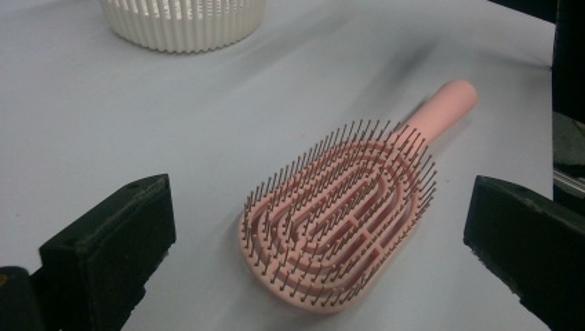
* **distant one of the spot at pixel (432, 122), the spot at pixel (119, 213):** spot at pixel (432, 122)
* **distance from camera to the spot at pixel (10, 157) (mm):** 168
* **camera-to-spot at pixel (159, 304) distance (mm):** 133
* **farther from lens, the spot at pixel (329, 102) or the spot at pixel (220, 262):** spot at pixel (329, 102)
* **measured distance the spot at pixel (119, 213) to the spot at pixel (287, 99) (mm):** 186
